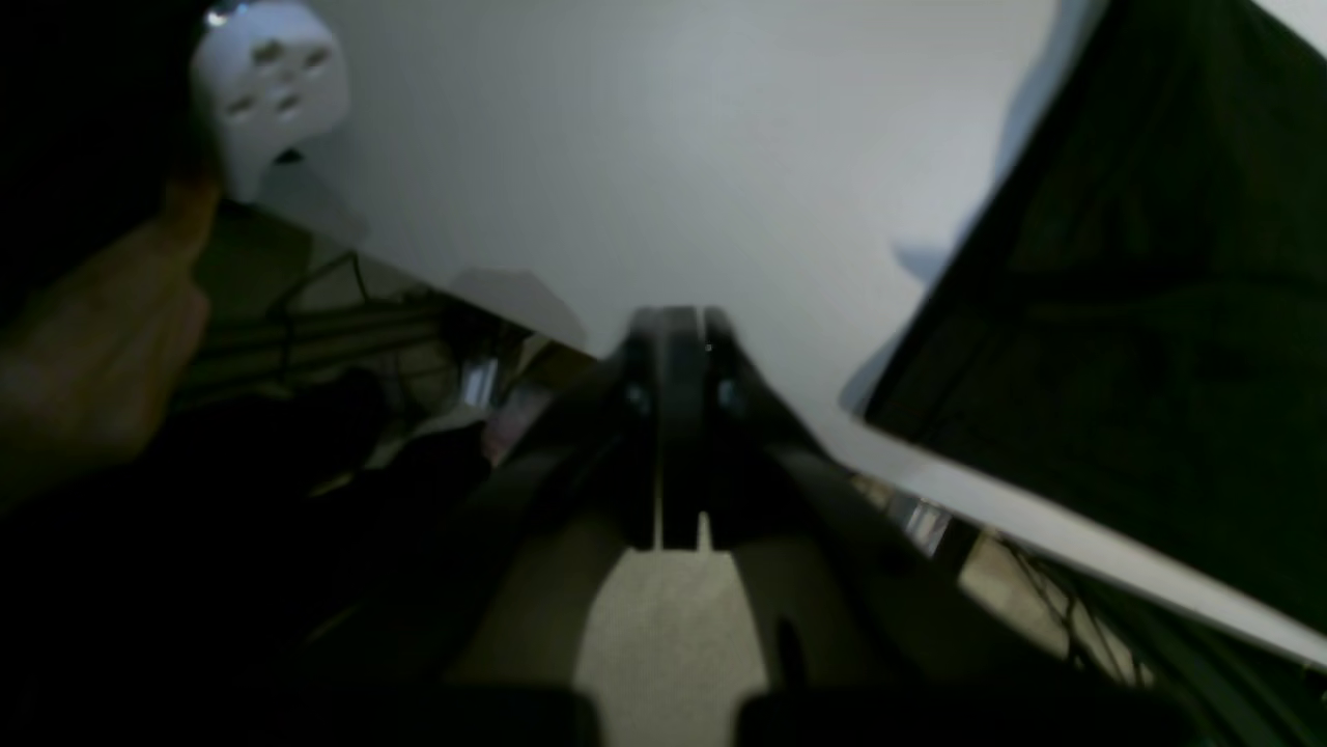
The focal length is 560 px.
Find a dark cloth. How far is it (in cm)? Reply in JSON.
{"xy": [1107, 371], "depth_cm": 22.8}
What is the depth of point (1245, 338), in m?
0.219
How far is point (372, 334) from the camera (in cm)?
65.9
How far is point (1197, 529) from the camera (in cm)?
23.6
